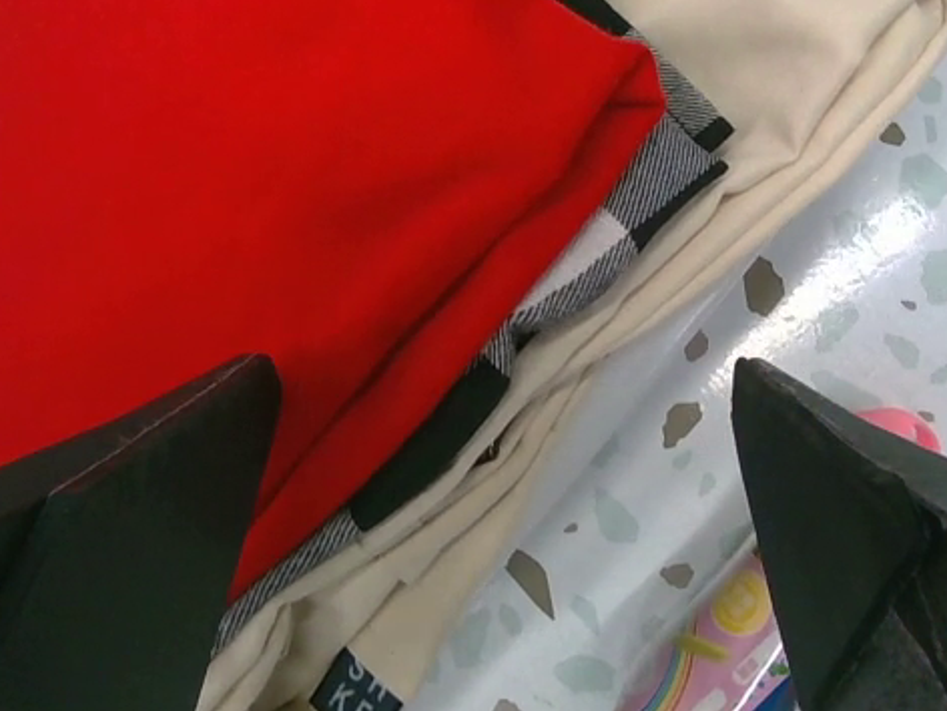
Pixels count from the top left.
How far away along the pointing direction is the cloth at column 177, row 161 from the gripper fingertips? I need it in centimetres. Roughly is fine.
4 centimetres.
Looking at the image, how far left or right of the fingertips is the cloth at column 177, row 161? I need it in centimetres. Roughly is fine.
Left by 7 centimetres.
